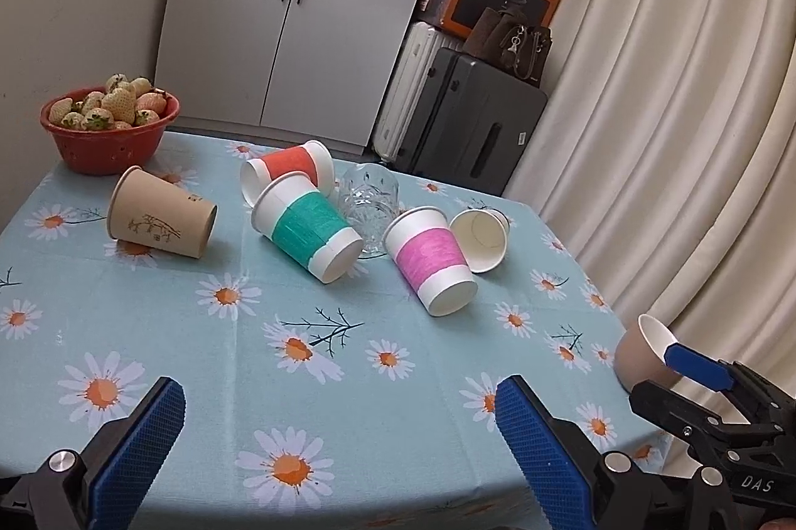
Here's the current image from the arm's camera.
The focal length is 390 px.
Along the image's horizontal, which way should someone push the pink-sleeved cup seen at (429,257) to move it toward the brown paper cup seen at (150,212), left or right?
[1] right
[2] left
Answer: 2
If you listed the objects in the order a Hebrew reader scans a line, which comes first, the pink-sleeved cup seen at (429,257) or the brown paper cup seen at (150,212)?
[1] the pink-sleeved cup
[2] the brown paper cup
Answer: 1
